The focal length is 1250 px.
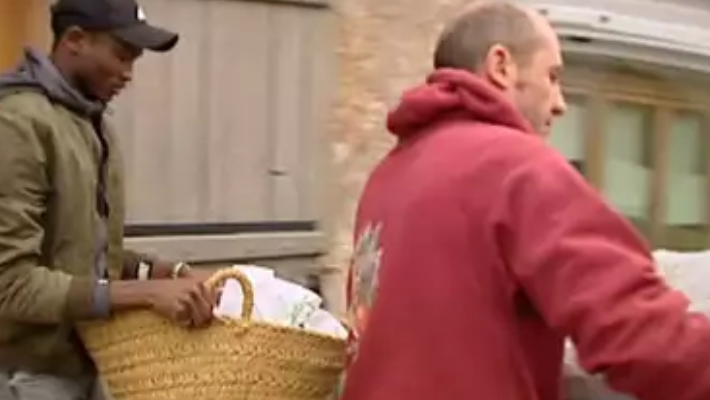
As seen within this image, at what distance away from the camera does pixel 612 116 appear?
15.8 ft

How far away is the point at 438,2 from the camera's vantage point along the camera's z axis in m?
4.40

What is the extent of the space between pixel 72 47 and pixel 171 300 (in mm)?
718

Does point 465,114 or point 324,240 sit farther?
point 324,240

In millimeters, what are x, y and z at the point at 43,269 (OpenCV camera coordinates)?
(-640, 143, 2532)

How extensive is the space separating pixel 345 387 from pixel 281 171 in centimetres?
200

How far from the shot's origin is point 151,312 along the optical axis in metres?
2.40

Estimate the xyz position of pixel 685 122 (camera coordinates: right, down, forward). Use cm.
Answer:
(129, -30, 500)

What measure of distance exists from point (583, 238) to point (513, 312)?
0.19 metres

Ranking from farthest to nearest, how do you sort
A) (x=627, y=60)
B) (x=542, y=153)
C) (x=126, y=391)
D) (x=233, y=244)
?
(x=627, y=60) > (x=233, y=244) > (x=126, y=391) > (x=542, y=153)

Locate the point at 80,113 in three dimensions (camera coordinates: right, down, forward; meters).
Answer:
(-0.61, -0.19, 2.74)

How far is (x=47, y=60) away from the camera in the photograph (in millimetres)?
2714

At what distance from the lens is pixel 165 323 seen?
2.37m

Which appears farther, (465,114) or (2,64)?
(2,64)

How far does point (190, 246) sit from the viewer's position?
3721 millimetres

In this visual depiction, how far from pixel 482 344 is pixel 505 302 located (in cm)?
7

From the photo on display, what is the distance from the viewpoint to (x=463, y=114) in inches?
75.4

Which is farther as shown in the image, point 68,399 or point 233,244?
point 233,244

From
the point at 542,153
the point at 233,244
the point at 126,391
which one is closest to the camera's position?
the point at 542,153

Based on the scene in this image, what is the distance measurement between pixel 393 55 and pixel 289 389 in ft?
7.18

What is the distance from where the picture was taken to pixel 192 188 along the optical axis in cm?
374

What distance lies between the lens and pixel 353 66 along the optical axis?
4.18 metres

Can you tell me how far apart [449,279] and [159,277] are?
1.28 m
